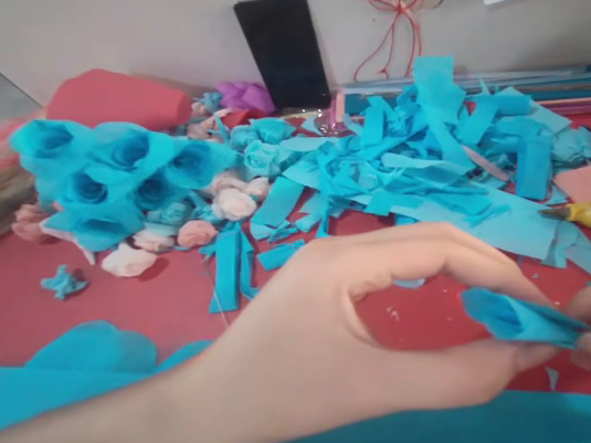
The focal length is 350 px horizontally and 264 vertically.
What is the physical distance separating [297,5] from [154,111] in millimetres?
208

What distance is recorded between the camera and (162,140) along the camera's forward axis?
0.304 metres

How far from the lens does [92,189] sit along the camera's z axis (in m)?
0.312

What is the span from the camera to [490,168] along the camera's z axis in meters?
0.301

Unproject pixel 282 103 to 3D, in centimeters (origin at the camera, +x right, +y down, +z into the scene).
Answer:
(-1.4, -20.2, 44.2)

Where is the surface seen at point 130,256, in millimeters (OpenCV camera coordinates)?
(-135, 37, 329)

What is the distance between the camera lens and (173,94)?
0.396m

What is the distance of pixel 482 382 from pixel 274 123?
14.10 inches

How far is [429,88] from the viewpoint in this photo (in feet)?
1.008

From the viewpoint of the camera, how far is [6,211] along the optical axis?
41.8 cm

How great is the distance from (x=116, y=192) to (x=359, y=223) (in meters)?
0.207

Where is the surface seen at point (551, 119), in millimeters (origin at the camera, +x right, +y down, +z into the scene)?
(259, -137, 303)

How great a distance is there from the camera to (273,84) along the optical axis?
42.0cm

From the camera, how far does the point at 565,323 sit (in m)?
0.080

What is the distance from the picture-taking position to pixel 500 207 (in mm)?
279

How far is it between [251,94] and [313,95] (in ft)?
0.253

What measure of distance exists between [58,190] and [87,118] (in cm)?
13.2
